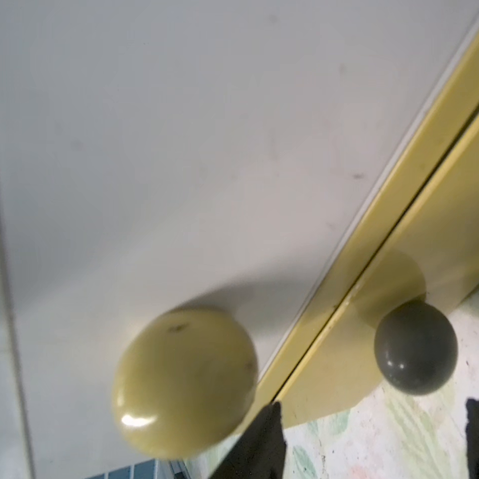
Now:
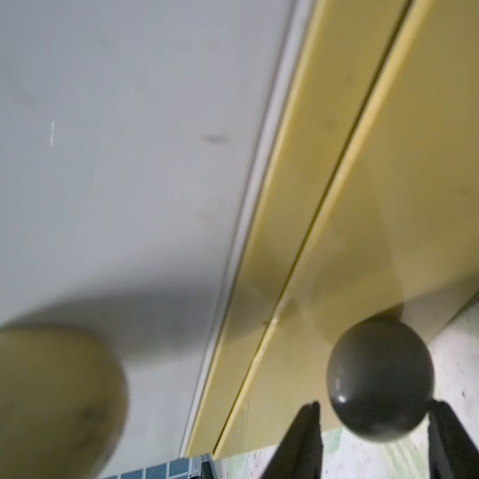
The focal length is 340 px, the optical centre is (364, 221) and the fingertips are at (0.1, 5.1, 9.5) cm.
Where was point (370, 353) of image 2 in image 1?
[412, 327]
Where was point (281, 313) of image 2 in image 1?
[352, 297]
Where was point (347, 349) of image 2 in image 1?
[394, 326]
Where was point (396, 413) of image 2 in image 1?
[432, 371]
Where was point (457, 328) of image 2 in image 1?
[462, 311]
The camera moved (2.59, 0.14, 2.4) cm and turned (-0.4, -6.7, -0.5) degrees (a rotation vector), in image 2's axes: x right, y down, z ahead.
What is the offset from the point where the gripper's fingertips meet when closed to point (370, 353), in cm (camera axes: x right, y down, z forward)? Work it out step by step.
Same point in image 1: (412, 327)
Lens distortion: small
With the camera's turn undone = (412, 327) rotated by (0.4, 6.7, 0.5) degrees = (452, 327)
Shift in x = 452 - 370 = 82 px
Pixels from centre = 452 - 364 = 88 px
Depth = (focal length * move right - pixels from centre * move ahead) / shift = (340 * 2.59 - 88 * 2.4) / 82 = (880.6 - 211.2) / 82 = 669.4 / 82 = 8.2 cm
Right of the camera ≈ 0.1 cm
Down from the camera ≈ 3.0 cm
Offset = (right, down, depth) - fingertips = (0.1, 3.0, 8.2) - (0.1, 5.1, 9.5) = (0.0, -2.1, -1.3) cm
Between the fingers? no
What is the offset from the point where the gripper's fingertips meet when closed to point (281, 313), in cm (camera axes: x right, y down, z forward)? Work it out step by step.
Same point in image 1: (352, 297)
Lens distortion: small
With the camera's turn undone = (352, 297) rotated by (0.4, 6.7, 0.5) degrees = (391, 295)
Shift in x = 391 - 281 = 110 px
Pixels from centre = 391 - 364 = 27 px
Depth = (focal length * move right - pixels from centre * move ahead) / shift = (340 * 2.59 - 27 * 2.4) / 110 = (880.6 - 64.8) / 110 = 815.8 / 110 = 7.4 cm
Right of the camera = (x - centre x) * depth / focal length = (281 - 364) * 7.4 / 340 = -1.8 cm
Down from the camera = (y - centre y) * depth / focal length = (313 - 221) * 7.4 / 340 = 2.0 cm
Offset = (right, down, depth) - fingertips = (-1.8, 2.0, 7.4) - (0.1, 5.1, 9.5) = (-1.9, -3.1, -2.1) cm
Between the fingers? no
